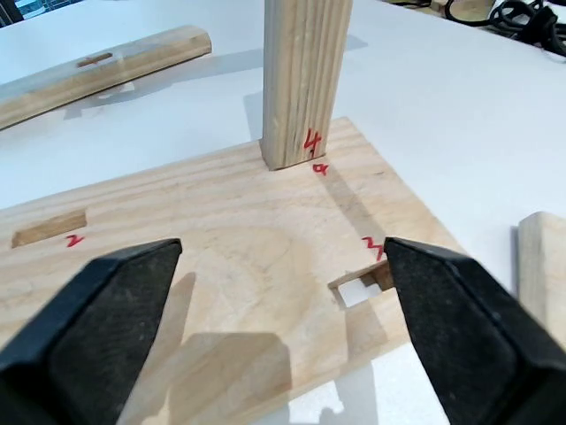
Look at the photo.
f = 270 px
camera-to-spot at pixel <114, 49> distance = 0.263 metres.
the spot at pixel <271, 166> camera range = 0.160 metres.
depth of the spot at pixel <304, 216> = 0.143 metres.
camera-to-spot at pixel <522, 198> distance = 0.177 metres.
sensor-to-spot at pixel <538, 253> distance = 0.137 metres.
3D distance between the spot at pixel <271, 166> and the spot at pixel <321, 354> = 0.104 metres.
which nearer the spot at pixel <137, 360> vs the spot at pixel <321, 354> = The spot at pixel <137, 360>.
Distance (the spot at pixel <522, 198>, the spot at pixel <114, 49>) = 0.368 metres.
